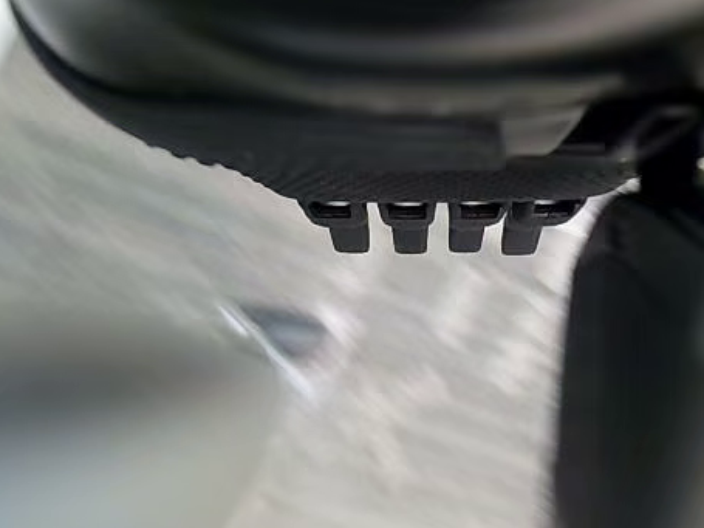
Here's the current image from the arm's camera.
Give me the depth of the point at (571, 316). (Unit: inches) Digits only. 2.2
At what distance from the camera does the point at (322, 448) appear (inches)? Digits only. 23.7
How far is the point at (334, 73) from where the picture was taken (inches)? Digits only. 1.9
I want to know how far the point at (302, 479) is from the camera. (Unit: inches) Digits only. 23.5
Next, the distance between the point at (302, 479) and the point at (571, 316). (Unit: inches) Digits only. 24.2
